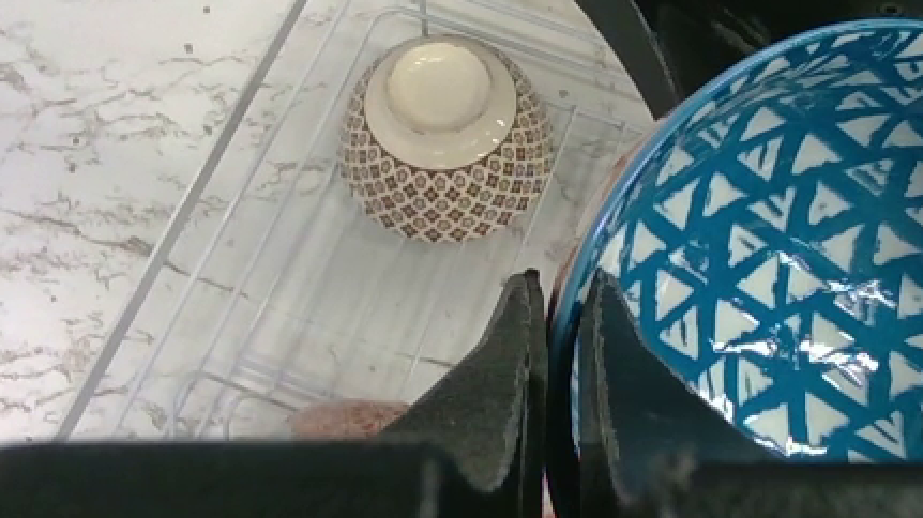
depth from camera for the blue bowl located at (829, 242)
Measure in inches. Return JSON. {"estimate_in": 7.2}
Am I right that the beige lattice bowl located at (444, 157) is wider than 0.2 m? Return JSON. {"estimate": false}
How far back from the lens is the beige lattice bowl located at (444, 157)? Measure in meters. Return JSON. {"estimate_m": 0.403}
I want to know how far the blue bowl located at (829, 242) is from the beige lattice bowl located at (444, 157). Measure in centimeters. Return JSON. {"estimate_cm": 25.0}
